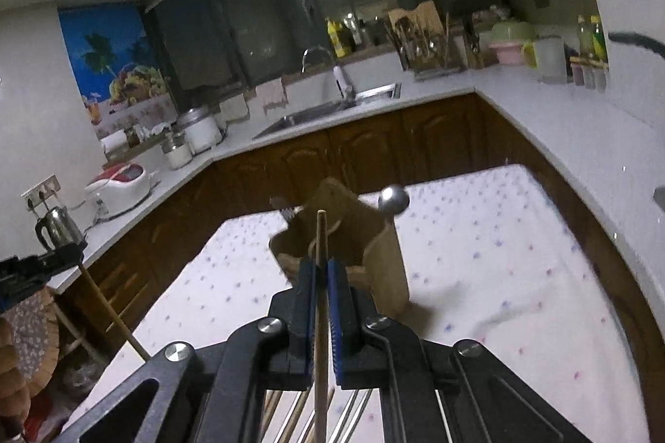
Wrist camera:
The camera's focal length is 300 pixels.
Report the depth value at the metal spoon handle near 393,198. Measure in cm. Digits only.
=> 31.8
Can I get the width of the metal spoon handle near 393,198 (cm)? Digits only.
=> 3.5
